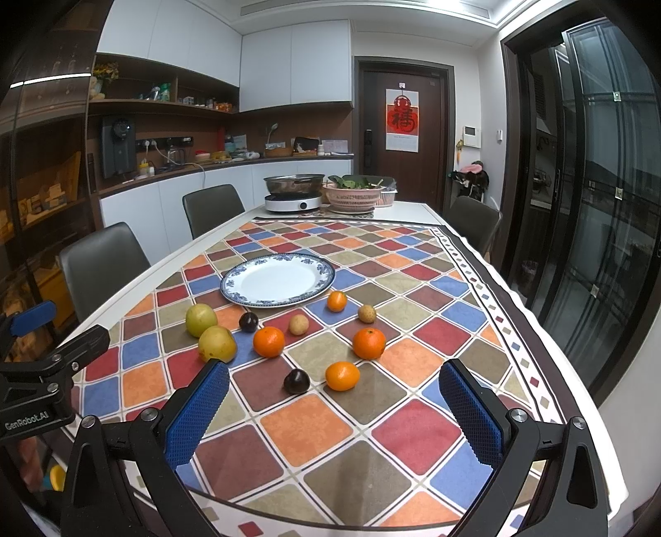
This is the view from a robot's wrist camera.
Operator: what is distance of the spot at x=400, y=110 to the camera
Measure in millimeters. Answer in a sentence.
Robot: Along the camera's viewing axis, the spot at x=400, y=110 is 2023 millimeters out.
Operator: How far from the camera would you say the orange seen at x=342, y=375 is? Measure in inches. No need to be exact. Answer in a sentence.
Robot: Measured from the camera, the orange seen at x=342, y=375 is 10 inches away.
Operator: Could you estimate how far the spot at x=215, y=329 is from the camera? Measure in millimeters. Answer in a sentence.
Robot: The spot at x=215, y=329 appears at a camera distance of 277 millimeters.
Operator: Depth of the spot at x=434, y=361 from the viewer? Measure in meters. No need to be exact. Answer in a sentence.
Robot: Measured from the camera, the spot at x=434, y=361 is 0.29 meters away.
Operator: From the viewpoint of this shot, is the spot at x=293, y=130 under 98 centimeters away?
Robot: no
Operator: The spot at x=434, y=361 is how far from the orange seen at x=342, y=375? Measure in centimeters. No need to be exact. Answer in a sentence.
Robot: A straight line from the orange seen at x=342, y=375 to the spot at x=434, y=361 would be 13 centimeters long.
